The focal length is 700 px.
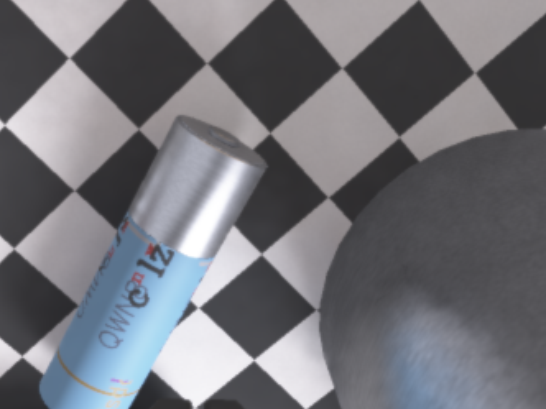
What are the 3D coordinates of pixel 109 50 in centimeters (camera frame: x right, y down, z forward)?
(-3.4, -3.2, 14.6)

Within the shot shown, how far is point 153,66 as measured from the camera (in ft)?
0.49

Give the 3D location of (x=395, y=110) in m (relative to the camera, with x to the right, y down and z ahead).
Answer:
(0.026, -0.020, 0.157)

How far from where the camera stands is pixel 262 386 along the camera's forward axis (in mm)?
175

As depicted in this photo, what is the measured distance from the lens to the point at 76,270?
16.0 cm

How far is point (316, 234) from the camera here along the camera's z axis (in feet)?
0.54

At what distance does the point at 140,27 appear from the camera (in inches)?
5.72

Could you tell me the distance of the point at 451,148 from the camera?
0.16 meters

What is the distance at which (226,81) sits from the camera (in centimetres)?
15.1

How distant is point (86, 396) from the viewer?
14.7cm

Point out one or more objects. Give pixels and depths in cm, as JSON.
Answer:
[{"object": "mug", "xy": [527, 347], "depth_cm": 9.4}, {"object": "battery", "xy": [150, 271], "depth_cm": 14.0}]
